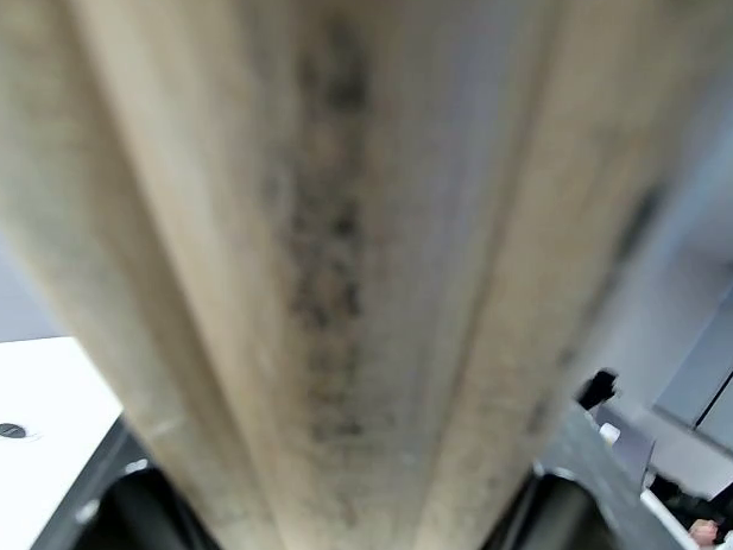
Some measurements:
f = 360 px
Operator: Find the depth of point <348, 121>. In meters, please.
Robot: Its depth is about 0.037 meters.
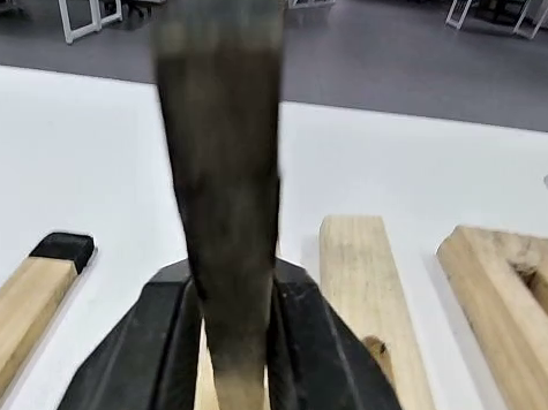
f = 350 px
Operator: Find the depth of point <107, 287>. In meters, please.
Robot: Its depth is about 0.171 meters.
